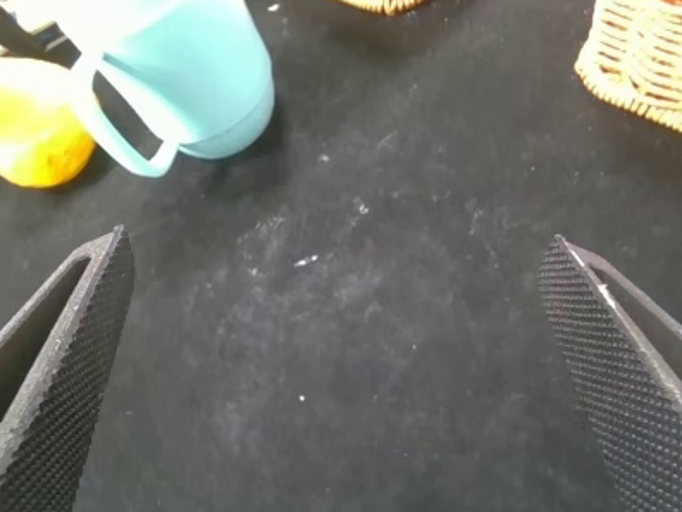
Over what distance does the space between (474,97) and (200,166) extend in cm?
14.7

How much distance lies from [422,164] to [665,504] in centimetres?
20.3

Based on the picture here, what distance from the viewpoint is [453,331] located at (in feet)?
0.76

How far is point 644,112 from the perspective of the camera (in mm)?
250

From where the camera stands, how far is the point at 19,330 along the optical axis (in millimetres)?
90

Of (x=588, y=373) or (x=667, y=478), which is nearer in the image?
(x=667, y=478)

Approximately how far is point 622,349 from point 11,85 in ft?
1.02

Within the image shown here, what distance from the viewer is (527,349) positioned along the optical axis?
22.0 cm

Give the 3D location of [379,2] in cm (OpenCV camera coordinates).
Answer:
(2.1, -14.0, 31.7)

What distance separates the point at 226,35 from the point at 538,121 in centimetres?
14.6

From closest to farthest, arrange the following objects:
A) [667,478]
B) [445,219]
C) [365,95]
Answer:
1. [667,478]
2. [445,219]
3. [365,95]

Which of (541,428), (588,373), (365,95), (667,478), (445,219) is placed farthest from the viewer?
(365,95)

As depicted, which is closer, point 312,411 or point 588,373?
point 588,373

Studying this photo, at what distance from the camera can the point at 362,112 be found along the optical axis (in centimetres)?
29.5

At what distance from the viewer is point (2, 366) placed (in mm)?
85

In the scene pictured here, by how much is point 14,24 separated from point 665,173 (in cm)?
39.3

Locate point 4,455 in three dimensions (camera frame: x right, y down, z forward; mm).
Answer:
(-45, 27, 69)

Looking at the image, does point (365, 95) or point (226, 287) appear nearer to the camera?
point (226, 287)

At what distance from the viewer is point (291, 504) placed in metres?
0.21

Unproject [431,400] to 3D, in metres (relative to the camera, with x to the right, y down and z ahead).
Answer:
(0.035, 0.057, 0.220)

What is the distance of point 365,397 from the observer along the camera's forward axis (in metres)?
0.23

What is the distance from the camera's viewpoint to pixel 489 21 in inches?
11.82

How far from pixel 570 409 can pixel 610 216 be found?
0.08m
